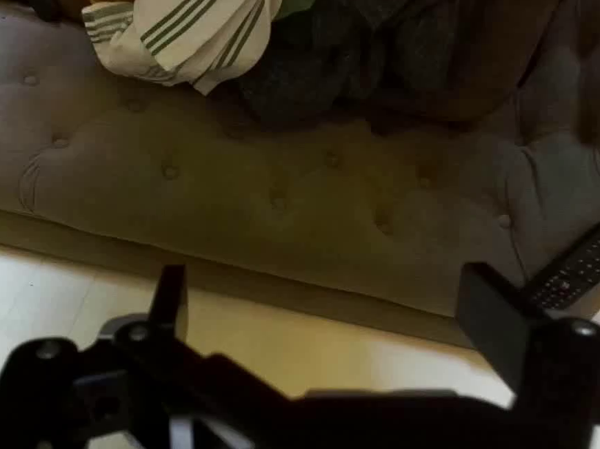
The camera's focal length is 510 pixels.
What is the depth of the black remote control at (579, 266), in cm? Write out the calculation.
Physical size ≈ 6.0 cm
Edge pixels: (565, 249), (595, 286)
Size in the image = √((595 − 565)² + (286 − 249)²) = 48 px
Depth = focal length × physical size / size in the image = 510 × 6.0 / 48 = 63.8 cm
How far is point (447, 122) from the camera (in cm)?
86.7
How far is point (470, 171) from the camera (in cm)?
77.8
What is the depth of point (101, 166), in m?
0.679
